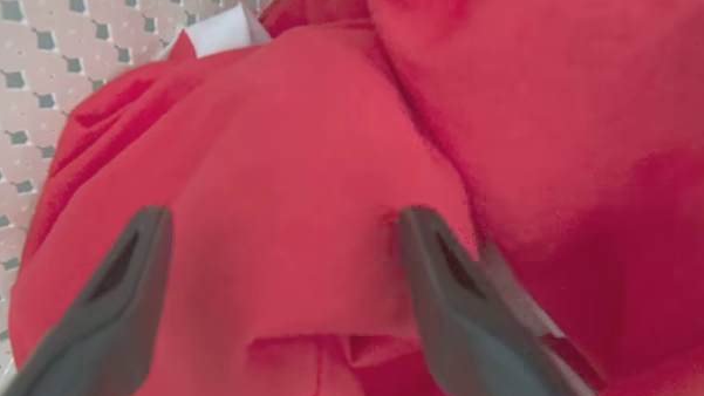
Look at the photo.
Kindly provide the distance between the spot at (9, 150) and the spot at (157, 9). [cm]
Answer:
5.8 cm.
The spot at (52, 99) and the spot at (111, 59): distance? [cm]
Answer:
2.1 cm.
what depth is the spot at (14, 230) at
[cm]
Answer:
17.4 cm.
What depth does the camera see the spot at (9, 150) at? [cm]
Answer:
15.3 cm.
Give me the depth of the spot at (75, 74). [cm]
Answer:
15.4 cm.
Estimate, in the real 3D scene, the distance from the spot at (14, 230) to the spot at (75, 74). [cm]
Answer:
5.7 cm.
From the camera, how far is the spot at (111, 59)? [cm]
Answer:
16.2 cm.
